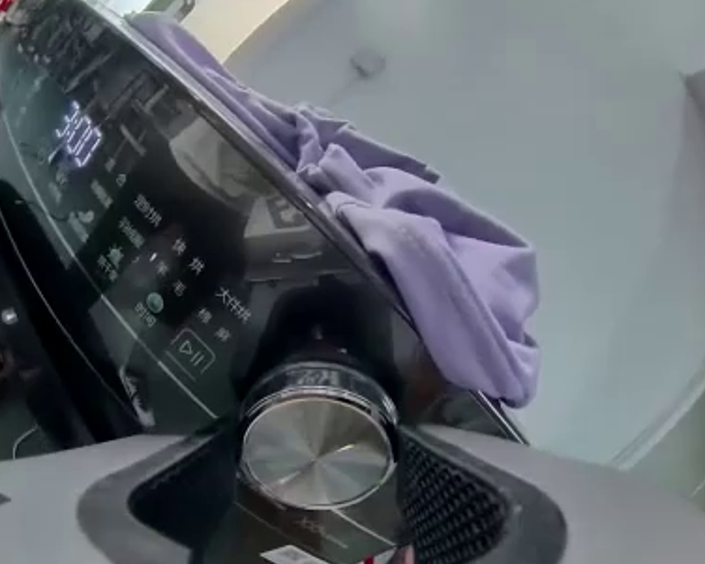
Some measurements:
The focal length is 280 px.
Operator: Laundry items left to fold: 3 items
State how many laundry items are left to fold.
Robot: There are 3 items left to fold.
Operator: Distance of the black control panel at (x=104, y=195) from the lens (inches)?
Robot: In this image, the depth of the black control panel at (x=104, y=195) is roughly 3.7 inches.
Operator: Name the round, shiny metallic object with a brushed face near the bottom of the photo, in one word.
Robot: Knob
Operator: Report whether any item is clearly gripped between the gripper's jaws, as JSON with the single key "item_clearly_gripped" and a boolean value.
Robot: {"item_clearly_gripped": false}
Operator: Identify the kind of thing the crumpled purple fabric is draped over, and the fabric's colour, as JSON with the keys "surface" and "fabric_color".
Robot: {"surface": "appliance", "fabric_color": "purple"}
